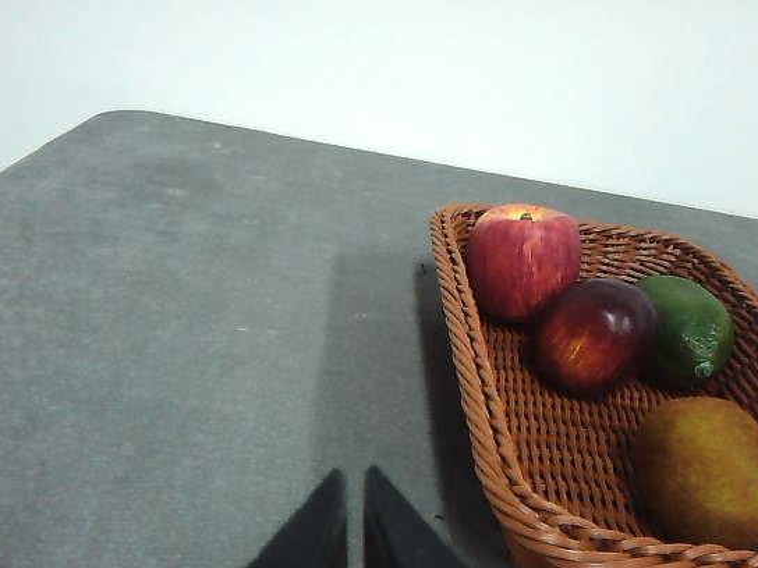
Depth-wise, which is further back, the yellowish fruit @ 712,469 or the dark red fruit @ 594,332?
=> The dark red fruit.
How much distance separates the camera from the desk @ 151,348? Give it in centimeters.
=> Approximately 34.1 cm.
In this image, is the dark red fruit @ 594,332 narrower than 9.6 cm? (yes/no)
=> Yes.
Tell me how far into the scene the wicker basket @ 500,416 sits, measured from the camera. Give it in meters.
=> Approximately 0.236 m.
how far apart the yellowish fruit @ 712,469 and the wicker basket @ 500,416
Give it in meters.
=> Approximately 0.086 m.
